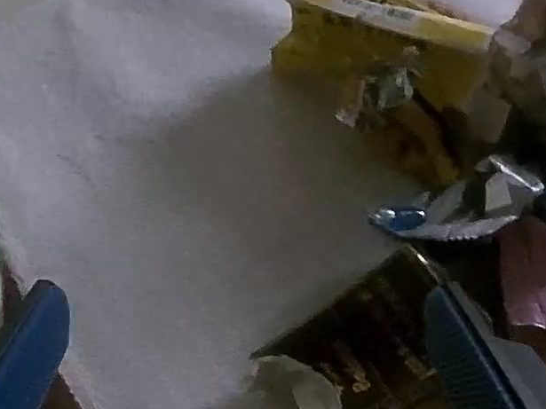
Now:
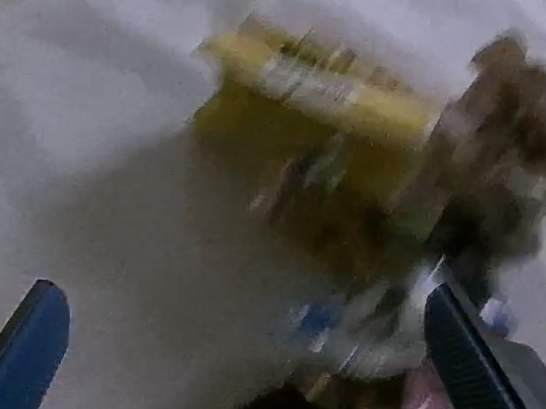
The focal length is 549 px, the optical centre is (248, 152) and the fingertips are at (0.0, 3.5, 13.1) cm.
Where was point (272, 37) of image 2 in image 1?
out of view
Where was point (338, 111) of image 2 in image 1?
[407, 26]
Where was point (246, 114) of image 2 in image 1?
[321, 43]
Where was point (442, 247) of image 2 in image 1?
[512, 149]
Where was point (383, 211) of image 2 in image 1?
[454, 121]
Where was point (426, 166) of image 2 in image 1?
[487, 81]
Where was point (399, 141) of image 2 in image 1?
[464, 46]
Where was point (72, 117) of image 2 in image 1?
[152, 69]
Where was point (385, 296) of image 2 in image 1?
[467, 190]
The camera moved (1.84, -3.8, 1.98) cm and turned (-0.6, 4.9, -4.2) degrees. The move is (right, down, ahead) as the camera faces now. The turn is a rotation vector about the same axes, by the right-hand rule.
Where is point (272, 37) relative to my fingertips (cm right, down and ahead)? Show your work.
Same point in image 1: out of view, so can't triangulate
Depth by eye ≈ 27.3 cm
Right of the camera = (x - centre x) · depth / focal length = (272 - 248) · 27.3 / 549 = 1.2 cm
Down from the camera = (y - centre y) · depth / focal length = (37 - 152) · 27.3 / 549 = -5.7 cm
Offset = (right, down, depth) - fingertips = (1.2, -5.7, 27.3) - (0.0, 3.5, 13.1) = (1.2, -9.2, 14.2) cm
Is that point where the fingertips would close? no
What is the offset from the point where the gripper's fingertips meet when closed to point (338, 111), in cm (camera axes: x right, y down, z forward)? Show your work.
Same point in image 1: (407, 26)
Lens distortion: too large to triangulate
Depth by eye ≈ 22.9 cm
Right of the camera = (x - centre x) · depth / focal length = (338 - 248) · 22.9 / 549 = 3.8 cm
Down from the camera = (y - centre y) · depth / focal length = (111 - 152) · 22.9 / 549 = -1.7 cm
Offset = (right, down, depth) - fingertips = (3.8, -1.7, 22.9) - (0.0, 3.5, 13.1) = (3.8, -5.2, 9.8) cm
Is that point where the fingertips would close? no
